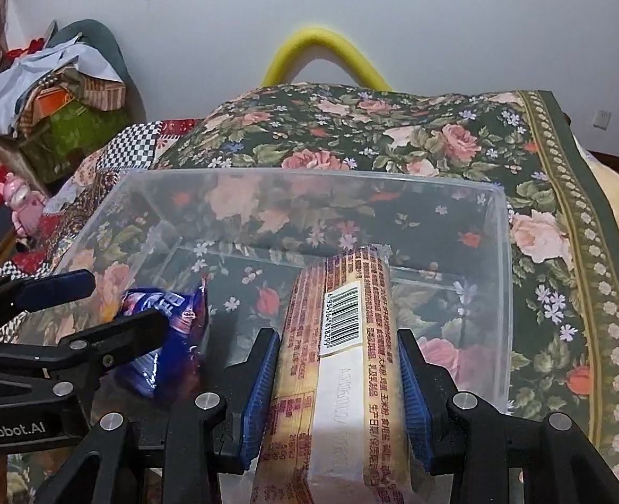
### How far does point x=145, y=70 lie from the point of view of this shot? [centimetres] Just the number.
121.5

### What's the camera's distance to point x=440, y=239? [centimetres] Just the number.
17.2

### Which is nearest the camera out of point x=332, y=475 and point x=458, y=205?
point x=332, y=475

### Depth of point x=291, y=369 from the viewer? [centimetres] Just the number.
10.2

